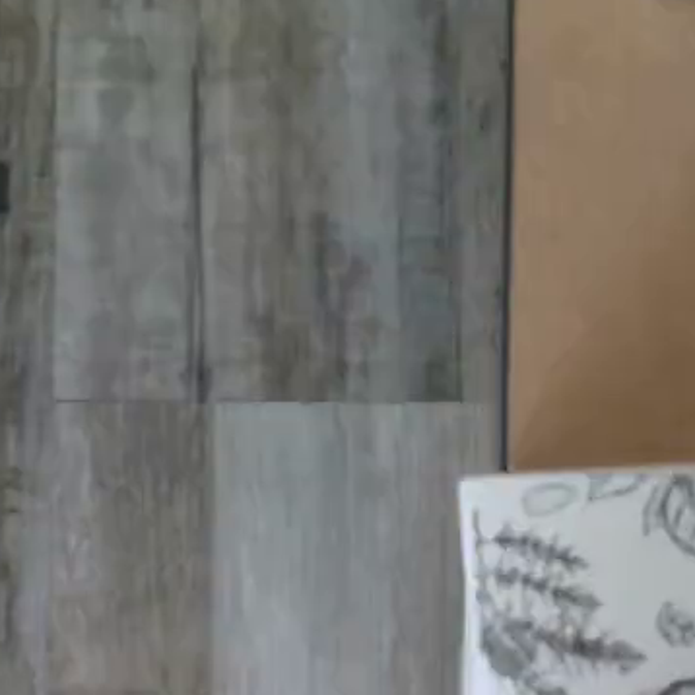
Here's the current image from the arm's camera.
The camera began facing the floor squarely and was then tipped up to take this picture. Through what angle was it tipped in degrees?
11°
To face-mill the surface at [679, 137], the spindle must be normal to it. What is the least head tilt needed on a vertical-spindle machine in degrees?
2°
